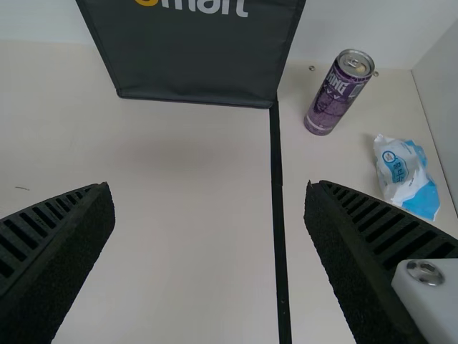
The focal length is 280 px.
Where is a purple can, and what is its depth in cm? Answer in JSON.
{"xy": [352, 69], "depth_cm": 39.7}
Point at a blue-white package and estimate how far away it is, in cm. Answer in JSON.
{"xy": [408, 186], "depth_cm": 43.0}
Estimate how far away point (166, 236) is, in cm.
42.7
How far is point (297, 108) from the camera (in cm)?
54.7
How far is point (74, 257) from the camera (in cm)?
8.4
